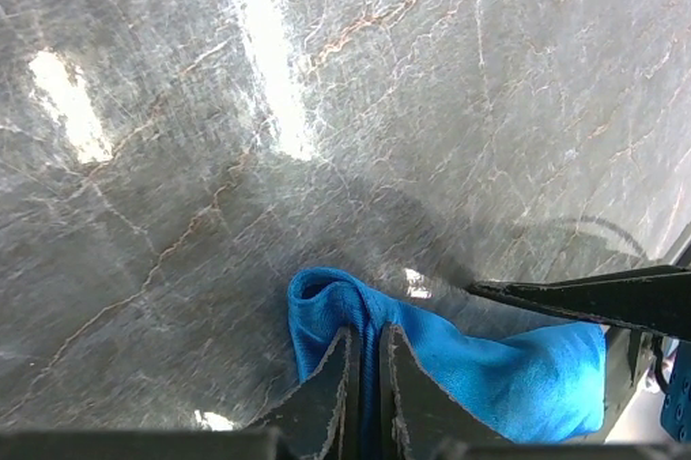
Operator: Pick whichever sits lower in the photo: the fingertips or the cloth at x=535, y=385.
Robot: the cloth at x=535, y=385
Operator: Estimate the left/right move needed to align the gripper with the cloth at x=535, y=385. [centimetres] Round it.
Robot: right by 6
